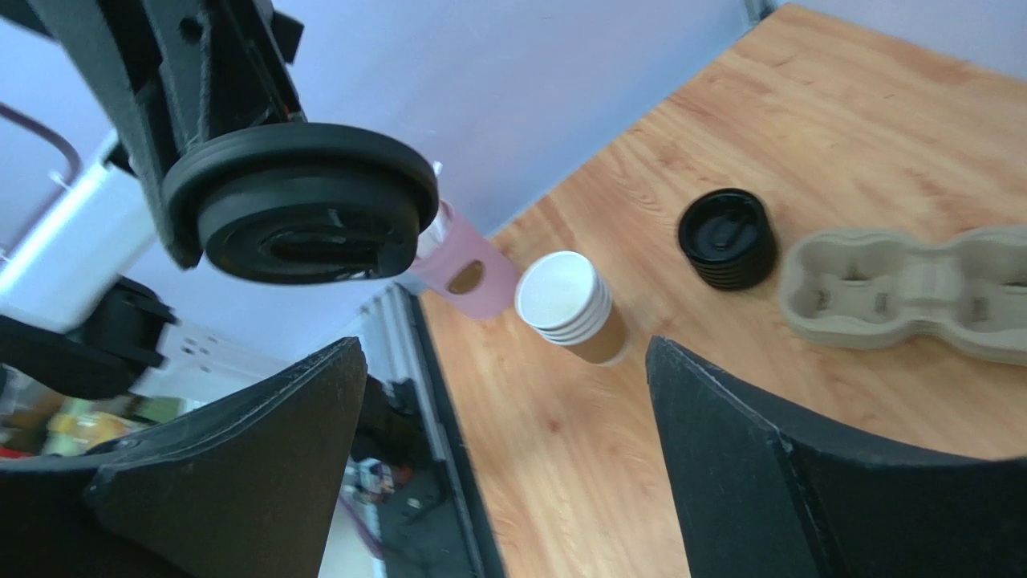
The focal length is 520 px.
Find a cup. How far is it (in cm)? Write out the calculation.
Location: (565, 303)
Edge pixels: (549, 342), (602, 279)
Size in pixels = sqrt((602 - 549)^2 + (342 - 279)^2) = 82 px
Actual size ≈ 8.3 cm
Depth = focal length * actual size / size in pixels = 520 * 8.3 / 82 = 52.6 cm
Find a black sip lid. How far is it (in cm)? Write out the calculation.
Location: (725, 234)
Edge pixels: (705, 194), (751, 286)
Size in pixels = sqrt((751 - 705)^2 + (286 - 194)^2) = 103 px
Actual size ≈ 10.6 cm
Depth = focal length * actual size / size in pixels = 520 * 10.6 / 103 = 53.5 cm
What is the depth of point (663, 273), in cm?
62.5
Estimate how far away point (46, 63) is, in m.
0.57
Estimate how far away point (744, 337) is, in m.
0.53
